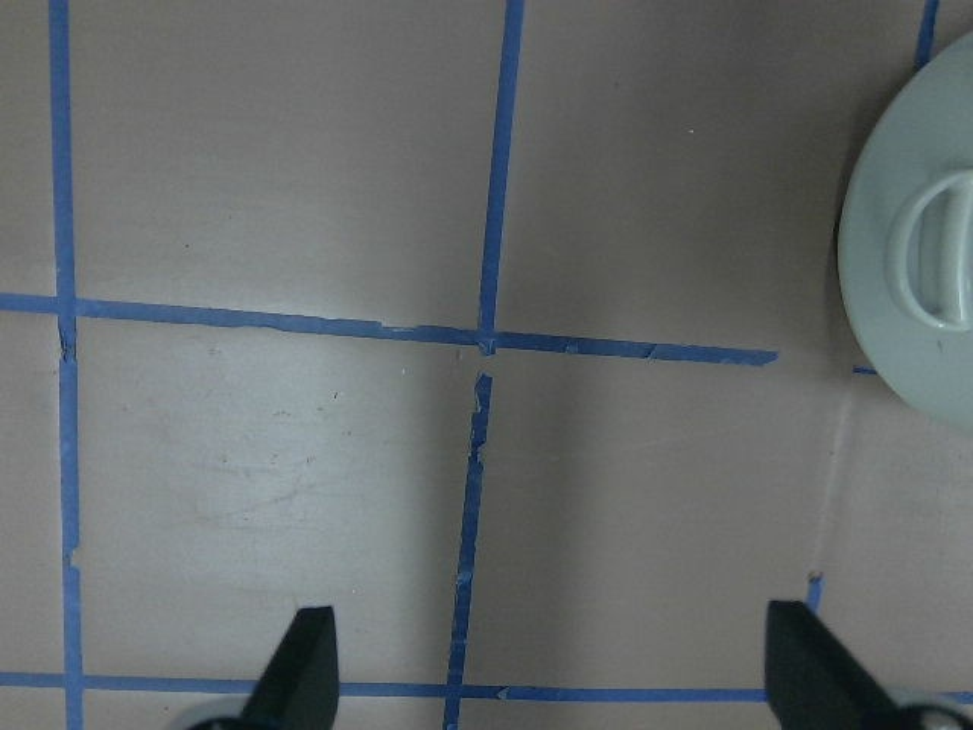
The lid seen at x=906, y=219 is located 0.260 meters from the end effector's fingertips.
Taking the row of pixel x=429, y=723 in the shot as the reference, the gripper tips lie above it.
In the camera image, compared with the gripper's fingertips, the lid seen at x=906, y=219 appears higher.
